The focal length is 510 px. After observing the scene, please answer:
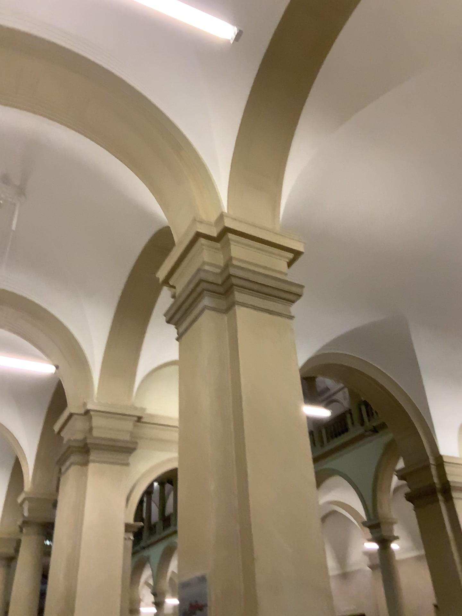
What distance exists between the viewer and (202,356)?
12.6ft

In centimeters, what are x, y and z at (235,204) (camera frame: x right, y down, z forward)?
(4, -93, 469)

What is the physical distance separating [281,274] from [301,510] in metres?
1.93

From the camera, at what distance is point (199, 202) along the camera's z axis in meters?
4.79

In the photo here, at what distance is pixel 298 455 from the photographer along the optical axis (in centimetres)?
346

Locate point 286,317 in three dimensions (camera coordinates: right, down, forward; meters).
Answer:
(0.44, 0.09, 4.16)

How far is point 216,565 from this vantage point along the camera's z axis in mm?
3049

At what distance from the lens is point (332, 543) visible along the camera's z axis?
3.32m

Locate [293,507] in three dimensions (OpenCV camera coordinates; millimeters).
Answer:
(391, 1278, 3268)

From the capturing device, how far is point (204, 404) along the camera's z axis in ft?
11.8

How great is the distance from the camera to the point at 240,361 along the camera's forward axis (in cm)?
374

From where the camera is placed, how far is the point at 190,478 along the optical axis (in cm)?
343

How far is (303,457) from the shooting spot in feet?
11.4

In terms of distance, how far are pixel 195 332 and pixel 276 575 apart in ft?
5.90
